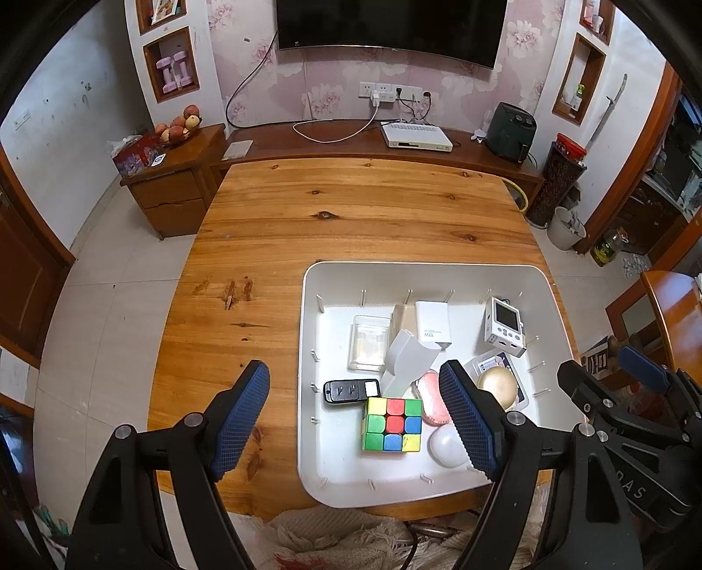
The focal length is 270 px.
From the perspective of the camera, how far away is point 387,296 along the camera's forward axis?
13.11 inches

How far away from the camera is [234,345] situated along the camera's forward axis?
315 mm

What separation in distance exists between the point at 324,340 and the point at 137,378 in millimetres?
1087

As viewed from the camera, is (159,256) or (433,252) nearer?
(433,252)

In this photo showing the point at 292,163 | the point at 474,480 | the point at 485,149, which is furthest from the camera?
the point at 485,149

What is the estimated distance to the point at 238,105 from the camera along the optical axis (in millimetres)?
1090

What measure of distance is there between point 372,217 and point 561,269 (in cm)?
144.2

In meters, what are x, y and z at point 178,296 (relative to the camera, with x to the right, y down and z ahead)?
(-0.262, 0.004, 0.348)

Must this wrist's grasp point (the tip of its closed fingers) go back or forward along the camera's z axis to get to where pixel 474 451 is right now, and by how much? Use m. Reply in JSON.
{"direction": "back", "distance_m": 0.057}

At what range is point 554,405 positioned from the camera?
0.24 m

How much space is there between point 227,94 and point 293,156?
61.0 centimetres

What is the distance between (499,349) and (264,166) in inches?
21.72

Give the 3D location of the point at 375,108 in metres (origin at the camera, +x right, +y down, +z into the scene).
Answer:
(0.124, -0.958, 1.159)

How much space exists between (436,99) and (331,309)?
1.40 m

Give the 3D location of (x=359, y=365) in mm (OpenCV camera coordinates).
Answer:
(8, 83, 306)

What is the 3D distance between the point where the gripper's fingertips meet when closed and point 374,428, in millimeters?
133

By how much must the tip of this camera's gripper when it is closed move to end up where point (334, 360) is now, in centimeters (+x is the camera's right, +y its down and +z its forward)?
(-2.0, 4.4, 18.1)

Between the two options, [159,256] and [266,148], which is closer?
[266,148]

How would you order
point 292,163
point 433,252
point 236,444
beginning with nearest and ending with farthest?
point 236,444 → point 433,252 → point 292,163

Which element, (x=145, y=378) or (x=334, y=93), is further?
(x=334, y=93)

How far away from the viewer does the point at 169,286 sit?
3.592 feet

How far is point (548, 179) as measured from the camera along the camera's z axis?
1134 millimetres

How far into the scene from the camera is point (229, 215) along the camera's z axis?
435 mm

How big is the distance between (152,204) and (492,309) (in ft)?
4.73

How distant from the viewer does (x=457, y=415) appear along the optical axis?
0.298 ft

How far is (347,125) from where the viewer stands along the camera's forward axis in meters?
1.20

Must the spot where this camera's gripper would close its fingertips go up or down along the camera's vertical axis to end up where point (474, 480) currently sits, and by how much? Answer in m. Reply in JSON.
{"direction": "down", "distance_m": 0.144}
